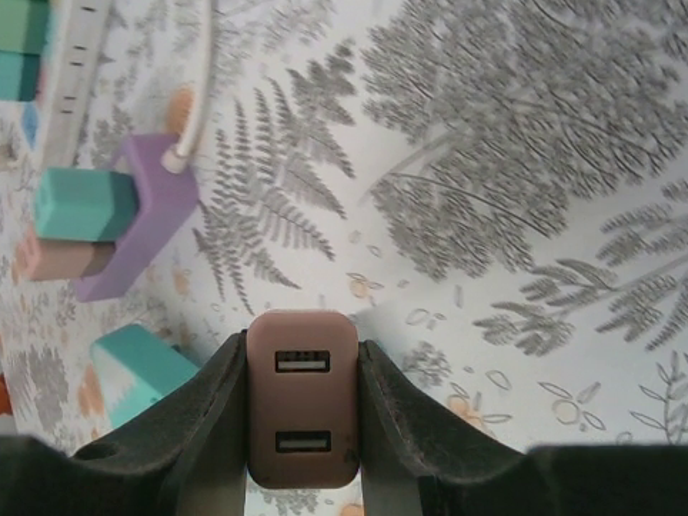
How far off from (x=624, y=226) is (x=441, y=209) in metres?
0.062

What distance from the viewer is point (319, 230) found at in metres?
0.252

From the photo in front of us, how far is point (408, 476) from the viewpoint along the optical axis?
2.39 inches

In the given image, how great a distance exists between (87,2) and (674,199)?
0.358 m

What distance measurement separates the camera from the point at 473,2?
0.610 ft

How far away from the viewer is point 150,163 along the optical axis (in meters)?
0.306

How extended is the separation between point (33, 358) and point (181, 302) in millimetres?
395

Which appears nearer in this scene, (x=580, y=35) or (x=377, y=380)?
(x=377, y=380)

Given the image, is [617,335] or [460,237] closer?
[617,335]

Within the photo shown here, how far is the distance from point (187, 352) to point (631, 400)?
26.5 centimetres

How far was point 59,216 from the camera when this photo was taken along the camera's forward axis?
0.284m

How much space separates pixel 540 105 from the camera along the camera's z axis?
174mm

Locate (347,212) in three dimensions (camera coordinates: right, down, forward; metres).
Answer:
(0.001, -0.019, 0.237)

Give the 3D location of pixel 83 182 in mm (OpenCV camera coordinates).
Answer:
(-138, -40, 290)

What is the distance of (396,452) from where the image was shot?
7.5 cm

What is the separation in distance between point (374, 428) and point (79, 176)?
0.850 feet

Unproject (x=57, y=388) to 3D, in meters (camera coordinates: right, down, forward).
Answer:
(-0.306, 0.139, 0.577)

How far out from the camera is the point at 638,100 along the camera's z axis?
155 mm

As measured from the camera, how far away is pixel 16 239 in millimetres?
615

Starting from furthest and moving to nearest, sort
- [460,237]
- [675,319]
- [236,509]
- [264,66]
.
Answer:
1. [264,66]
2. [460,237]
3. [675,319]
4. [236,509]

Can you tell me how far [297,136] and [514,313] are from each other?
12.5 cm

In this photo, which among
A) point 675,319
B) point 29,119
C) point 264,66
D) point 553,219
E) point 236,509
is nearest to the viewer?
point 236,509

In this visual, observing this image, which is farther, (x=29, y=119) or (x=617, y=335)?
(x=29, y=119)
